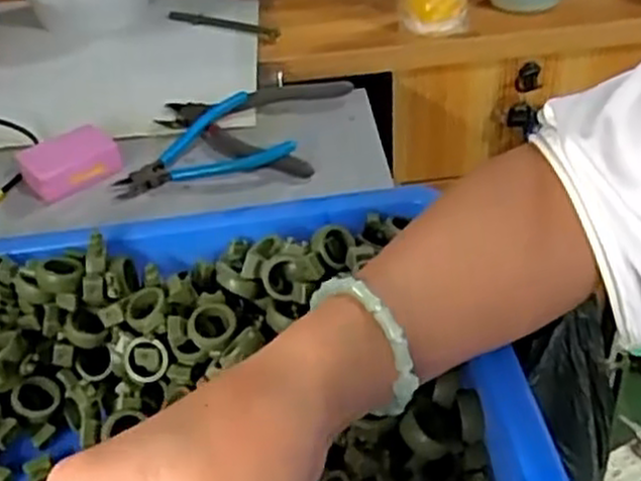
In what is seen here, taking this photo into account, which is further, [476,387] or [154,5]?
[154,5]

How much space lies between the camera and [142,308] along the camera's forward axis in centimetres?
44.9

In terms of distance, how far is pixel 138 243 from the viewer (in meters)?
0.467

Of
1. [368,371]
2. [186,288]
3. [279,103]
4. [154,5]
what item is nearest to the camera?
[368,371]

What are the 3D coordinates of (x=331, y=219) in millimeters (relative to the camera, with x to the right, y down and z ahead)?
(7, -13, 471)

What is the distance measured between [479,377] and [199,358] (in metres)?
0.153

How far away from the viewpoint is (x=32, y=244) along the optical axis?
18.47 inches

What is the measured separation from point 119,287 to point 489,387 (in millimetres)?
215

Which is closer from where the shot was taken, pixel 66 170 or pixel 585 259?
pixel 585 259

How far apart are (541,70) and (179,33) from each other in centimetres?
39.8

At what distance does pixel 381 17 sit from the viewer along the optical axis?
2.829 feet

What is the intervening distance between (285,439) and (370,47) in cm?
63.1

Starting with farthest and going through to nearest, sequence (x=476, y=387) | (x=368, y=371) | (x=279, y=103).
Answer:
1. (x=279, y=103)
2. (x=476, y=387)
3. (x=368, y=371)

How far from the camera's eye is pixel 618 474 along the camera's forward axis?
1.223 m

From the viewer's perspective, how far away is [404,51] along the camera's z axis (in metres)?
0.819

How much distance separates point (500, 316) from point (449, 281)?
0.034 m

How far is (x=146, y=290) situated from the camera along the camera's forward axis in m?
0.447

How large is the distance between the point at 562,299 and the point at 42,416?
0.283 meters

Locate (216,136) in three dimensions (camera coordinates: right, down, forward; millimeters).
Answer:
(-94, -94, 701)

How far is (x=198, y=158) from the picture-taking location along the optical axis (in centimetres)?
67.8

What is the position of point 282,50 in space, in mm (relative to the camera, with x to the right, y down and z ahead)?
(-41, -201, 820)

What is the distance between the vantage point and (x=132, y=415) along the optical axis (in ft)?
1.382

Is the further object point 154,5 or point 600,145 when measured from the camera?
point 154,5
